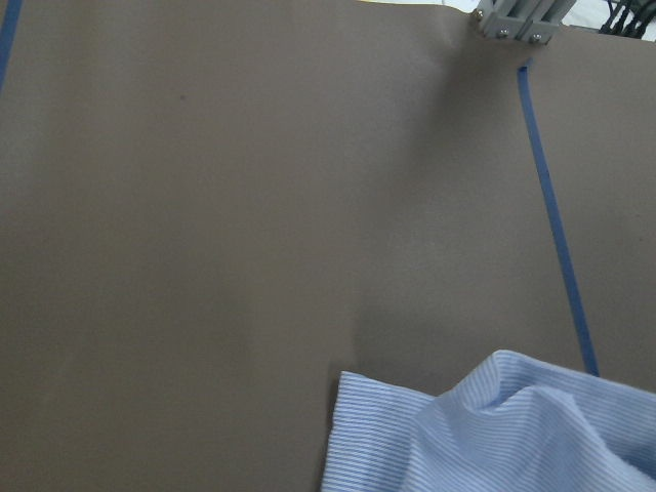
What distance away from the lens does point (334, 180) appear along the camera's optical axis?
33.6 centimetres

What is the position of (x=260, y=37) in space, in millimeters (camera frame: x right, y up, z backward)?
(-53, 164, -370)

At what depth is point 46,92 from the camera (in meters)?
0.316

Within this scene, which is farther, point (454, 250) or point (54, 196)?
point (454, 250)

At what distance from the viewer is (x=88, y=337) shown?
0.265 meters

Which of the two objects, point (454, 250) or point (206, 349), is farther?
point (454, 250)

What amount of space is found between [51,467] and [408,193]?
27.0 centimetres

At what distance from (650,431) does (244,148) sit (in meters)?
0.308

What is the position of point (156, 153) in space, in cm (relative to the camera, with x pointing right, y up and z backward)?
(-11.4, 6.3, -31.6)

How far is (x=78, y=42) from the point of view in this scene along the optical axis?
335mm

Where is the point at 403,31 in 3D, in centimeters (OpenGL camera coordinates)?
(6.3, 18.4, -40.3)

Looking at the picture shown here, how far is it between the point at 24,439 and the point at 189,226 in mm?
143

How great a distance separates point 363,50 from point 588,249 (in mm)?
234

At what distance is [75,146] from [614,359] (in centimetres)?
38.8

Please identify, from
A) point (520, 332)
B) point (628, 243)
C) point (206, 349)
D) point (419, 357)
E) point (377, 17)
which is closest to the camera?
point (206, 349)

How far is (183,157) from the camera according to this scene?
1.047ft

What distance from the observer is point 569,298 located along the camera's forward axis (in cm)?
33.9

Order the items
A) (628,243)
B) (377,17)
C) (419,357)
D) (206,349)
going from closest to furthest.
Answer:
(206,349) → (419,357) → (628,243) → (377,17)

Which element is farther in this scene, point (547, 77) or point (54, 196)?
point (547, 77)

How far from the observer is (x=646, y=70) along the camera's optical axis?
0.451m

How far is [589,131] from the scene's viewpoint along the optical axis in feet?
1.328

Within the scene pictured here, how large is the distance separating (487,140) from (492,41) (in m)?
0.105

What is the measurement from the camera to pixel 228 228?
30.6cm
